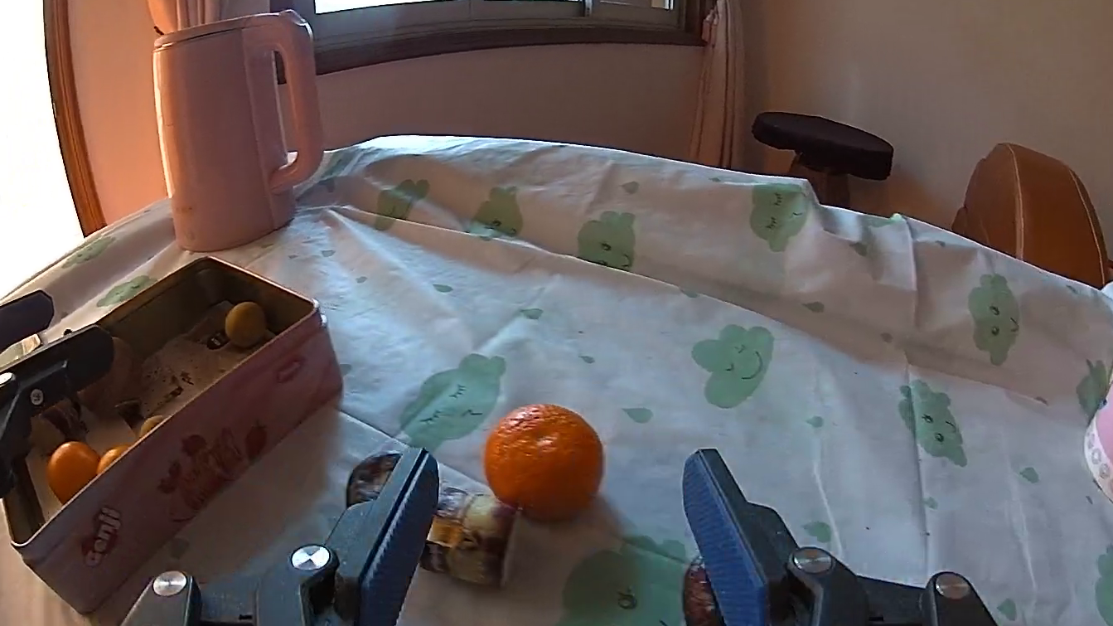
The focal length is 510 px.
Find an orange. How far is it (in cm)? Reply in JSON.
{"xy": [544, 455], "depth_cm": 17.8}
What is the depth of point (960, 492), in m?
0.18
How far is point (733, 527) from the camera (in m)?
0.08
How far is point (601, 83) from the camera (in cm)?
167.8
